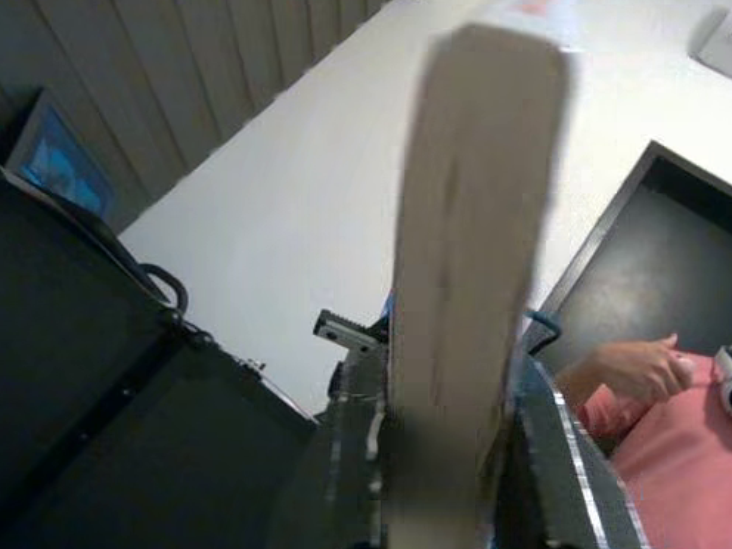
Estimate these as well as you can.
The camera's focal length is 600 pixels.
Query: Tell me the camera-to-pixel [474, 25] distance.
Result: Approx. 6.1cm.
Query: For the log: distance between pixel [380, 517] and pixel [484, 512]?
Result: Approx. 2.6cm.
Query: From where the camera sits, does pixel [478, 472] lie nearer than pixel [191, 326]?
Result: Yes.
